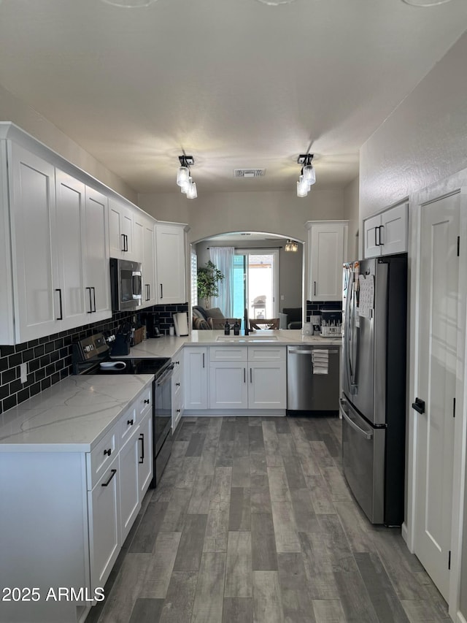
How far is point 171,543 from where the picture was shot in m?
2.40

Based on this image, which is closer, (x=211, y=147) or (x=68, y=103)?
(x=68, y=103)

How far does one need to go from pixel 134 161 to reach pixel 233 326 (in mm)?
2335

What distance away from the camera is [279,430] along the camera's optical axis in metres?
4.21

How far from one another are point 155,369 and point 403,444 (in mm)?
1831

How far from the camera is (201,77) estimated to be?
227 centimetres

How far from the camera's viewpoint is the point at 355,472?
9.30ft

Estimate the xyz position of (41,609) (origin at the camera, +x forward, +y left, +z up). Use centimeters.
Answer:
(177, 84, -131)

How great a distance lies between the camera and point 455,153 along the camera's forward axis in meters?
1.89

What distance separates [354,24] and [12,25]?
1.51 metres

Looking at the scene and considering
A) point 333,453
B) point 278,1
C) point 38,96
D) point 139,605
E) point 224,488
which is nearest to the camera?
point 278,1

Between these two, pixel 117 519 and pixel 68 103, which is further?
pixel 68 103

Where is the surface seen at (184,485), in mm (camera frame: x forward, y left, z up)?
(3092, 378, -1334)

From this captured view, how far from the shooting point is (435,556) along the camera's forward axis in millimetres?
2053

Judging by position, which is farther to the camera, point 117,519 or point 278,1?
point 117,519

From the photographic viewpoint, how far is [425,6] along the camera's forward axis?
159 centimetres

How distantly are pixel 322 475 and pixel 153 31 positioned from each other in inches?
123

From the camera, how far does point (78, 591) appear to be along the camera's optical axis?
5.80 ft

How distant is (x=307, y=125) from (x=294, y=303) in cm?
745

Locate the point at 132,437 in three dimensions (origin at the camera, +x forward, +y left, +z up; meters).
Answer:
(2.44, 0.61, -0.76)

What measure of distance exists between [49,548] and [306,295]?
4065 mm

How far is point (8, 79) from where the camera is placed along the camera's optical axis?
2.24 meters

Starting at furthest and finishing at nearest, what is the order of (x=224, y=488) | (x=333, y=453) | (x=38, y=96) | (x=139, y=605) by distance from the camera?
1. (x=333, y=453)
2. (x=224, y=488)
3. (x=38, y=96)
4. (x=139, y=605)
